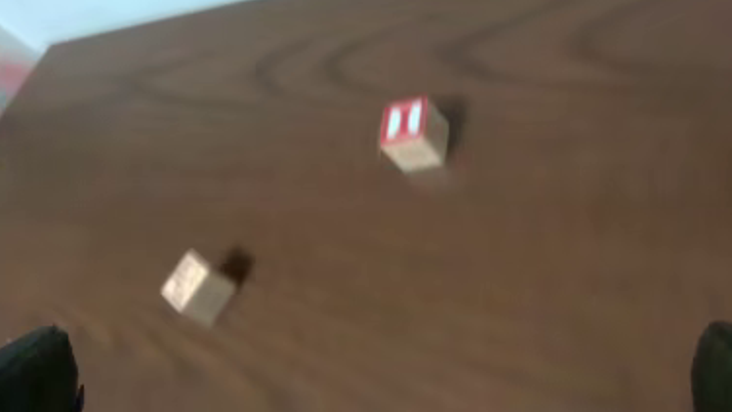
Determine the axial distance between the fingertips and the block at pixel column 412, row 123. Tell me briefly. Answer: 10.7 inches.
The gripper must shift which way to line up with the block at pixel column 412, row 123, left or right? Tell me briefly. Answer: Right, as far as I can tell.
